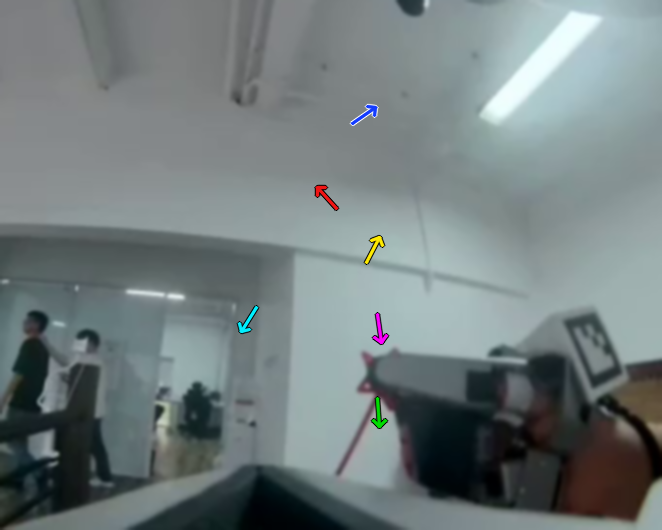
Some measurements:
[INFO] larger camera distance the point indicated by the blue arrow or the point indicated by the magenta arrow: the point indicated by the blue arrow
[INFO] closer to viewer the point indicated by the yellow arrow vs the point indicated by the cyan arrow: the point indicated by the yellow arrow
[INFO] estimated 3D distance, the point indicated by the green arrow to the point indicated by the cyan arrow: 2.39 metres
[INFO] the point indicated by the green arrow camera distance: 1.84 metres
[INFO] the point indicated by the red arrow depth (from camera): 2.27 metres
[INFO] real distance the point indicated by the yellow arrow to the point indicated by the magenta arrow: 0.78 metres
